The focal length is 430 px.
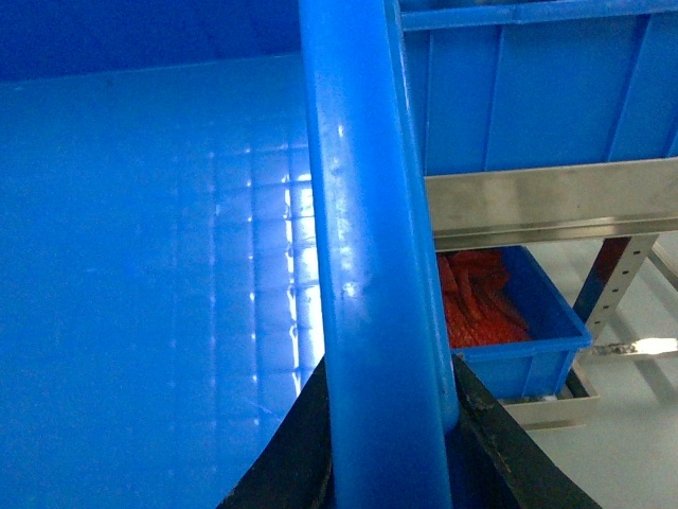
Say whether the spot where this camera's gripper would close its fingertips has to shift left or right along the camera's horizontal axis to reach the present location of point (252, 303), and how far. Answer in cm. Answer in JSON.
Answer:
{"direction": "left", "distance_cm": 5.8}

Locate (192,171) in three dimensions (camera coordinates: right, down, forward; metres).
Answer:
(-0.091, -0.054, 0.249)

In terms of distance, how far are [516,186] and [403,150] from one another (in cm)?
44.1

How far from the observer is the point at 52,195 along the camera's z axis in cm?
25.3

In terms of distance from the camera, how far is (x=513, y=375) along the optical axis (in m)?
0.85

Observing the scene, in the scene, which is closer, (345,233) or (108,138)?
(345,233)

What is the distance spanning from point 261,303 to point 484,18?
0.29 m

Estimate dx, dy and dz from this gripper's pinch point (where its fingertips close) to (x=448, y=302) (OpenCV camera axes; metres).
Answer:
(0.232, 0.072, 0.903)

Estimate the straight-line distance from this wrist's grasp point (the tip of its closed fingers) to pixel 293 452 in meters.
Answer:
0.04

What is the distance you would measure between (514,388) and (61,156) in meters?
0.87

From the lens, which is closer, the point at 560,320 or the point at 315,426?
the point at 315,426

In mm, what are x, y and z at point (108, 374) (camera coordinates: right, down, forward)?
(-124, 58, 220)

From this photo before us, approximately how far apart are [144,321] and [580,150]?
444 mm

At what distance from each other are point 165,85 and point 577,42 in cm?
34.3

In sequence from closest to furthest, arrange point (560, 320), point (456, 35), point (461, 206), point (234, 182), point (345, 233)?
point (345, 233)
point (234, 182)
point (456, 35)
point (461, 206)
point (560, 320)

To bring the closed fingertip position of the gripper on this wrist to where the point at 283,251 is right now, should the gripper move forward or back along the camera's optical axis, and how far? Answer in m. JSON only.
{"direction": "forward", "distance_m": 0.129}

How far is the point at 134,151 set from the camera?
0.842 ft

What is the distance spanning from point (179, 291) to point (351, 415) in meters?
0.19

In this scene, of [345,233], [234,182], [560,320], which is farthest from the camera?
[560,320]

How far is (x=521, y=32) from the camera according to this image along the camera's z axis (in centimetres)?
35.5

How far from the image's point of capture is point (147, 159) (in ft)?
0.83

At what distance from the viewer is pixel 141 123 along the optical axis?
10.28 inches

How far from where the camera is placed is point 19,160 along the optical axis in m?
0.26

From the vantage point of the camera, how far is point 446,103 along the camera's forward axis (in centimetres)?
40.8

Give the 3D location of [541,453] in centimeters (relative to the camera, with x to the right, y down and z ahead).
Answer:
(3.2, 3.1, 6.9)

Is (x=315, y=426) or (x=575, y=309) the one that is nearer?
(x=315, y=426)

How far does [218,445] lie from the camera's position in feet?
0.66
